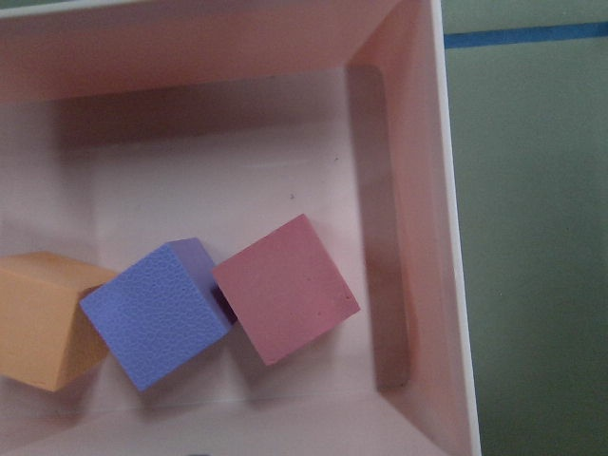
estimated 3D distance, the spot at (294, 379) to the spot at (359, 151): 16.4 centimetres
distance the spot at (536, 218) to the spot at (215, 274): 21.7 centimetres
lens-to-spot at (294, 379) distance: 30.5 centimetres
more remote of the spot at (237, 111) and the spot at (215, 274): The spot at (237, 111)
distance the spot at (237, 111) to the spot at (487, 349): 23.8 centimetres
